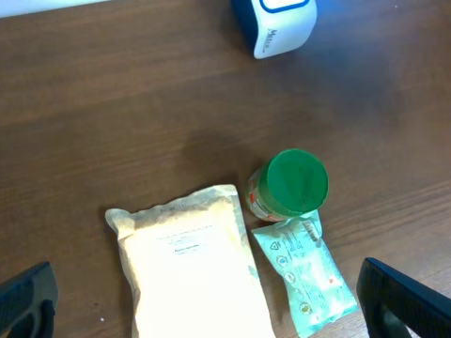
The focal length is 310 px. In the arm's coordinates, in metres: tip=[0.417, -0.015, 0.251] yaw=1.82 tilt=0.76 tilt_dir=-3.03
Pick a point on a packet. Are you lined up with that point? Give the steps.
Packet: pixel (186, 254)
Spot straight below the gripper: (177, 266)
Gap right in the image ~ 0.009 m
Gap up in the image ~ 0.012 m
Image right, in the arm's axes = (cos(yaw), sin(yaw)) = (cos(1.82), sin(1.82)) = (-0.247, 0.969)
Image up, in the arm's axes = (-sin(yaw), cos(yaw)) = (-0.969, -0.247)
Move = gap right * image right + gap up * image up = 0.009 * (-0.247, 0.969) + 0.012 * (-0.969, -0.247) = (-0.014, 0.006) m
New position = tip + move = (0.417, -0.015) + (-0.014, 0.006) = (0.403, -0.009) m
Distance to move = sqrt((-0.014)**2 + 0.006**2) = 0.015 m
Lined up (within 0.02 m)? 0.015 < 0.02, so yes
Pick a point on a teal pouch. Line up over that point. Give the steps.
Teal pouch: pixel (322, 300)
Spot straight below the gripper: (177, 266)
Gap right in the image ~ 0.154 m
Gap up in the image ~ -0.034 m
Image right, in the arm's axes = (cos(yaw), sin(yaw)) = (cos(1.82), sin(1.82)) = (-0.247, 0.969)
Image up, in the arm's axes = (-sin(yaw), cos(yaw)) = (-0.969, -0.247)
Move = gap right * image right + gap up * image up = 0.154 * (-0.247, 0.969) + (-0.034) * (-0.969, -0.247) = (-0.005, 0.158) m
New position = tip + move = (0.417, -0.015) + (-0.005, 0.158) = (0.412, 0.143) m
Distance to move = sqrt((-0.005)**2 + 0.158**2) = 0.158 m
Lined up before the move (within 0.02 m)? 0.158 >= 0.02, so no
